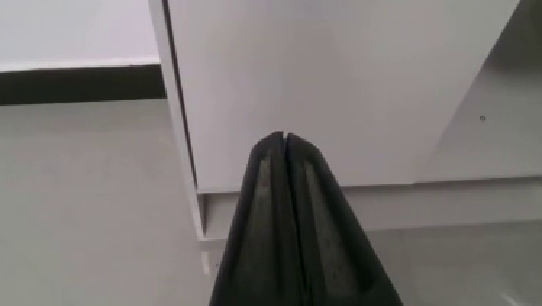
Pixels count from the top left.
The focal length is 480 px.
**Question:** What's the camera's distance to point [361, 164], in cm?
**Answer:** It's about 45.9 cm away.

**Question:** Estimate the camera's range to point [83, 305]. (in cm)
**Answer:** Somewhere near 52.3 cm.

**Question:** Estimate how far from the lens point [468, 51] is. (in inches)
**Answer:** Roughly 13.8 in.

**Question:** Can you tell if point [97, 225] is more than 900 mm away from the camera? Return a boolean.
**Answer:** False

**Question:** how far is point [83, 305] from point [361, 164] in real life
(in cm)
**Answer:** The distance is about 34.8 cm.

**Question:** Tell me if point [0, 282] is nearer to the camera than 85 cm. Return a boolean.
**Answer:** True

